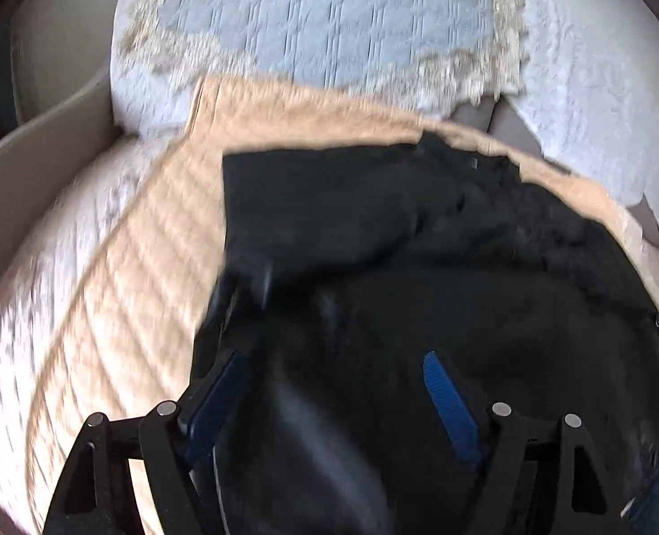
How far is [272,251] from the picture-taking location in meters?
0.16

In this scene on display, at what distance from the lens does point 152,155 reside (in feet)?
0.95

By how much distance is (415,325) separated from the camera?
14.8 centimetres

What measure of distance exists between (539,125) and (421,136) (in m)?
0.28

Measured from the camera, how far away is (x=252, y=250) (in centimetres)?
15.5

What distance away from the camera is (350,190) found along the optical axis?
21.6 cm

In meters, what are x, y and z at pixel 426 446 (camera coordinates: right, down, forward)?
(0.044, 0.080, 0.099)

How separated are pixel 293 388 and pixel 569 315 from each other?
0.24m

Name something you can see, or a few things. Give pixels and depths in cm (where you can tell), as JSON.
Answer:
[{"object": "pale blue cushion", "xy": [320, 37]}, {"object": "black jacket", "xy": [382, 238], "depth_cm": 18.8}, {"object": "tan quilted cover", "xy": [126, 274], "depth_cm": 15.4}]

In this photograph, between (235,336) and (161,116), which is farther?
(161,116)

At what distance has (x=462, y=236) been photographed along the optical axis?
20.9 centimetres

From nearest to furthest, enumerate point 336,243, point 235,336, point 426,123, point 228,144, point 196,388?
point 196,388, point 235,336, point 336,243, point 228,144, point 426,123

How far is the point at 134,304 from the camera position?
0.14m

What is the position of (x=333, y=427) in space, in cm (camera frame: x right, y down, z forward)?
(0.1, 6.8, 10.3)

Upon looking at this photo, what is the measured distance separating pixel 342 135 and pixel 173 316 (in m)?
0.31

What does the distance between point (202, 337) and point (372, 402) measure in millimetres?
91

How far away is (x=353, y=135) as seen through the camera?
354 millimetres

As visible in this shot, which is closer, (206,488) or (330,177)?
(206,488)
